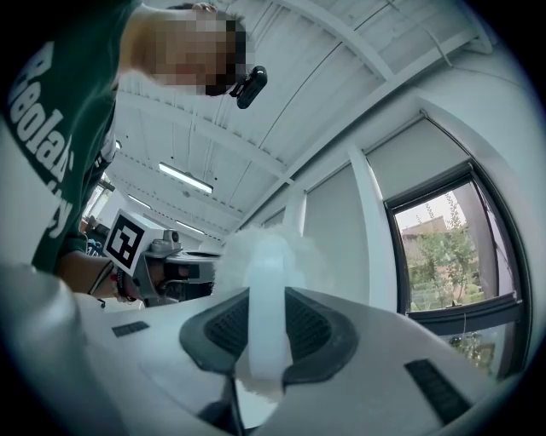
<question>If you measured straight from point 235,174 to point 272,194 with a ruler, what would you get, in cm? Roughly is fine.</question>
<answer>75 cm</answer>
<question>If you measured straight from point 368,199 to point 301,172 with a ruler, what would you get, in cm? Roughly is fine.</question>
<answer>121 cm</answer>
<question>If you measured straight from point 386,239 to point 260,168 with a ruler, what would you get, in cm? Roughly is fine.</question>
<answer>183 cm</answer>
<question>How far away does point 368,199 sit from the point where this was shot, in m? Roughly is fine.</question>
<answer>0.66 m</answer>
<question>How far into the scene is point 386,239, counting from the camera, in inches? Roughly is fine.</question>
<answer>22 in</answer>
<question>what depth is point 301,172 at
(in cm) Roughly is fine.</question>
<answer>173 cm</answer>
